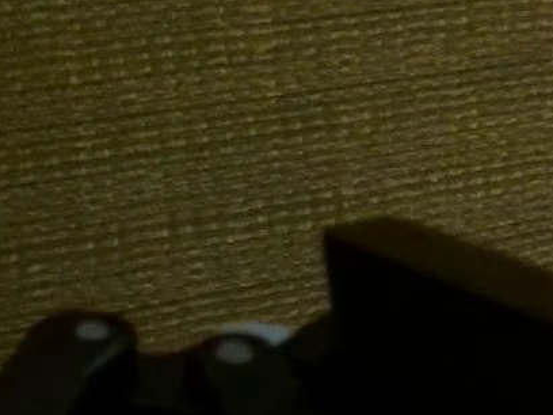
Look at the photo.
Where along the depth axis is the remote located at 526,361, counting from the camera?
Answer:
4.7 inches
Not the pixel distance, the real one: how far is the surface at 462,221 from the remote located at 526,361?
Answer:
7.6 inches
Which sits further from the lens, the surface at 349,140 or the surface at 279,369?
Answer:
the surface at 349,140
Depth-wise, the surface at 19,120 or the surface at 462,221: which comes first?
Answer:
the surface at 19,120
Tell me the distance from the viewpoint to the surface at 212,18.
Answer:
11.2 inches
Find out if the surface at 297,133 is farther than 23 inches from the camera
Answer:
no
